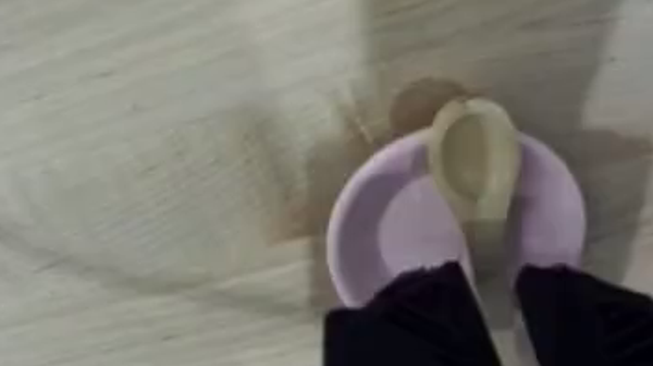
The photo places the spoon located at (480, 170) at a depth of 20.4 centimeters.
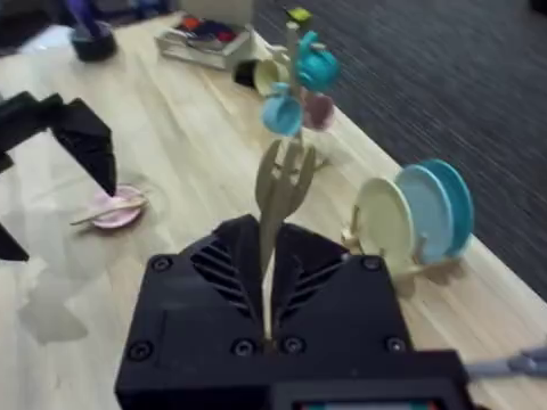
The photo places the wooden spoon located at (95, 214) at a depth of 58.1 centimeters.
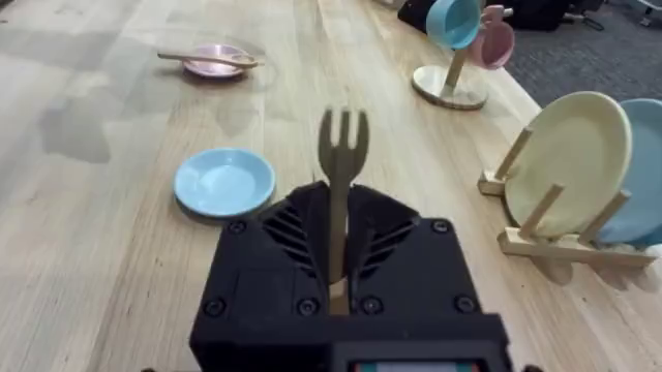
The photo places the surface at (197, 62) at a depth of 44.6 centimeters.
